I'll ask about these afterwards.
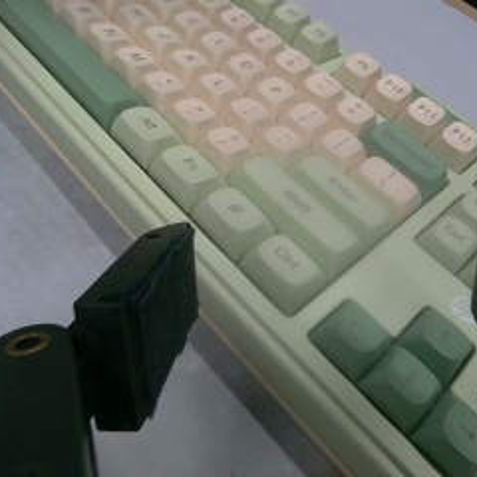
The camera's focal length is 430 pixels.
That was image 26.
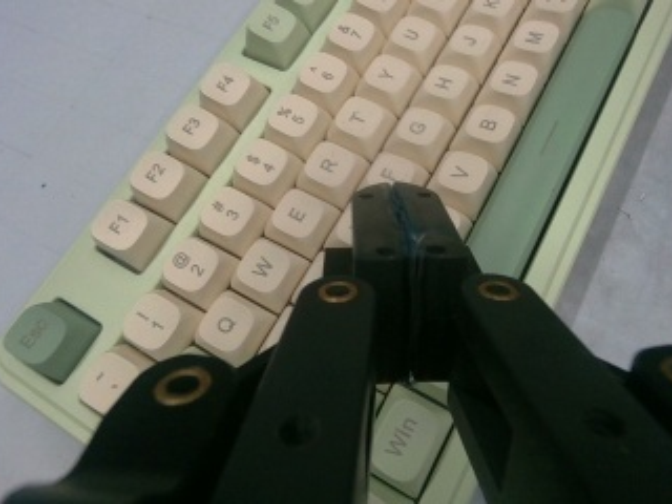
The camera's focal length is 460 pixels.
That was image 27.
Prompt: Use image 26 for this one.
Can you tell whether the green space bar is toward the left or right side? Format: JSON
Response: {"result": "left"}

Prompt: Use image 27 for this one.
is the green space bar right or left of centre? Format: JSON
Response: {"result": "right"}

